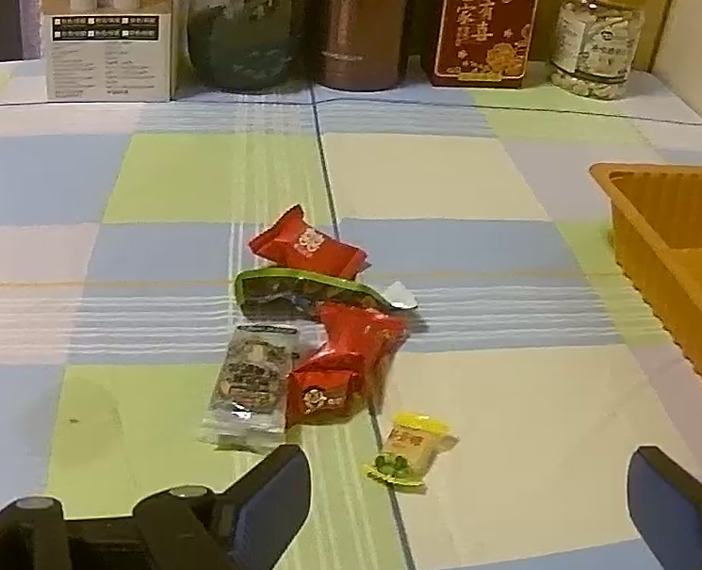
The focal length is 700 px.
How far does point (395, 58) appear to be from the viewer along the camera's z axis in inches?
28.49

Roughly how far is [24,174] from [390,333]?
0.36 m

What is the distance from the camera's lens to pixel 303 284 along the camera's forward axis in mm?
428

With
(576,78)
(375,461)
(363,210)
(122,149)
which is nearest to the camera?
(375,461)

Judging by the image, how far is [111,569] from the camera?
9.1 cm

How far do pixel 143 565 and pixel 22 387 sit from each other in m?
0.33

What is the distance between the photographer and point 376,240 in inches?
20.27

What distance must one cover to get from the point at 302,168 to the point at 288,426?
0.924 ft

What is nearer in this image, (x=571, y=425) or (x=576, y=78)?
(x=571, y=425)

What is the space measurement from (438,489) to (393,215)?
0.840 feet

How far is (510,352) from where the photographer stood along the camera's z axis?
42.7 centimetres

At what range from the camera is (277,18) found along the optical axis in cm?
66.8

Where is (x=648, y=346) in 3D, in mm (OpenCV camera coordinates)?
(195, 41, 434)

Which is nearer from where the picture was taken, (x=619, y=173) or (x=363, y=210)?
(x=619, y=173)

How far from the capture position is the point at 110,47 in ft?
2.07

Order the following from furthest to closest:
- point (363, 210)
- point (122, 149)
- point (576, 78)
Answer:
1. point (576, 78)
2. point (122, 149)
3. point (363, 210)

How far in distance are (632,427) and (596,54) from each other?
50.8 cm

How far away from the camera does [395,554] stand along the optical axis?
1.029 ft

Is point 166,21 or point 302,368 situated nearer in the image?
point 302,368

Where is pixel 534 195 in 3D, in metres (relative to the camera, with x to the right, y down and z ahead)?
(0.154, -0.076, 0.580)

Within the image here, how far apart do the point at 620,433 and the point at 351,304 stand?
0.18 m

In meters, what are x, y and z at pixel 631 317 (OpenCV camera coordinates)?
(0.192, 0.023, 0.458)

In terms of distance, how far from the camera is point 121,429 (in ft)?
1.18
